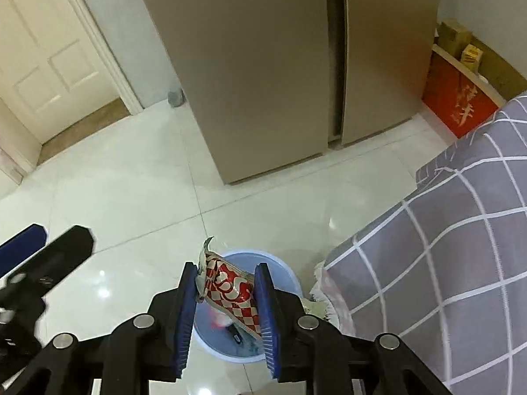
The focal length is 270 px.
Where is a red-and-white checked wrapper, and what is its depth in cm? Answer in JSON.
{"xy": [224, 284], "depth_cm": 11.4}
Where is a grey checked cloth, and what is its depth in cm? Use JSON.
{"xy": [453, 276], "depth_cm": 8.2}
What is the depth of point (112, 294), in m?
0.884
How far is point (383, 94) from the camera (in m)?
0.794
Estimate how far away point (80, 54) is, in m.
1.252
